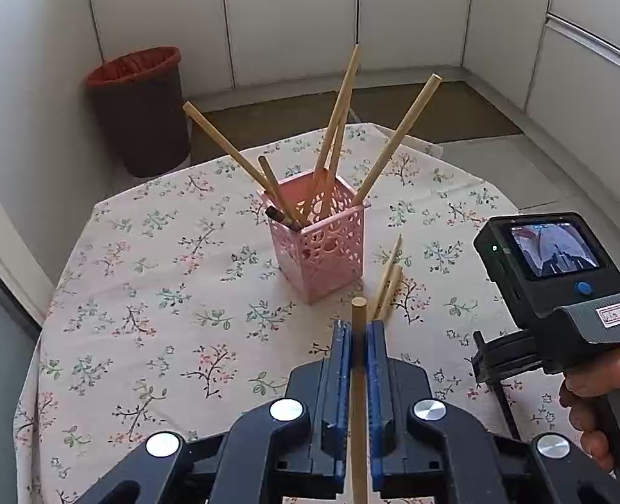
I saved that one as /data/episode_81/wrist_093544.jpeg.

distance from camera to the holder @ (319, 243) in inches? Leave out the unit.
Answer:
13.6
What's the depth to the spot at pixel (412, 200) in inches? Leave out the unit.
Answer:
19.6
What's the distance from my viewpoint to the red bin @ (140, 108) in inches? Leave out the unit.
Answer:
34.5
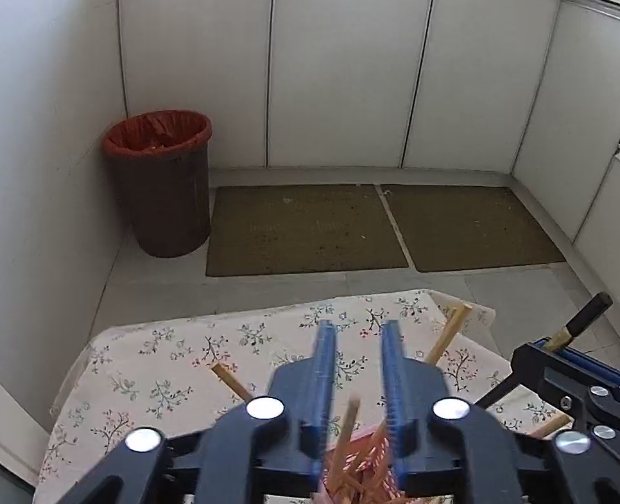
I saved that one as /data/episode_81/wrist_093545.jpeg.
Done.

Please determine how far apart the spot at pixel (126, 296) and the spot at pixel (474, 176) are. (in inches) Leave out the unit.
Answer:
43.9
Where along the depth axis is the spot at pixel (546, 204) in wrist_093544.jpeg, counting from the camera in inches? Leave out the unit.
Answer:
33.7
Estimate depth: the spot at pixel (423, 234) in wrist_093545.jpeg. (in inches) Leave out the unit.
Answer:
42.2
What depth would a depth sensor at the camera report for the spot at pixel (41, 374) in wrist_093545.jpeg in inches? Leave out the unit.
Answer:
21.5
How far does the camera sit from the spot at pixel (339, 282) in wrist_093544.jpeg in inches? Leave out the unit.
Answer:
15.8
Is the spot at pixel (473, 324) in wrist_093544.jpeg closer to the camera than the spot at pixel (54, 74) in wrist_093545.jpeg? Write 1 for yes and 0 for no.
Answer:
1
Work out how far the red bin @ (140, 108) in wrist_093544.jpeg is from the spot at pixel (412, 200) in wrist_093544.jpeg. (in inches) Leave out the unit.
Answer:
28.9
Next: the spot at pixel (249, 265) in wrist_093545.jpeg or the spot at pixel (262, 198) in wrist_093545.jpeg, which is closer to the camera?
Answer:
spot at pixel (249, 265) in wrist_093545.jpeg
